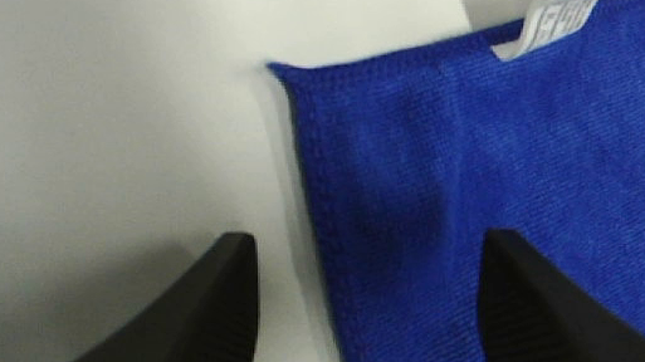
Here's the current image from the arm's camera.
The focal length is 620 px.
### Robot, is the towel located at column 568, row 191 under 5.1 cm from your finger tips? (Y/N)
N

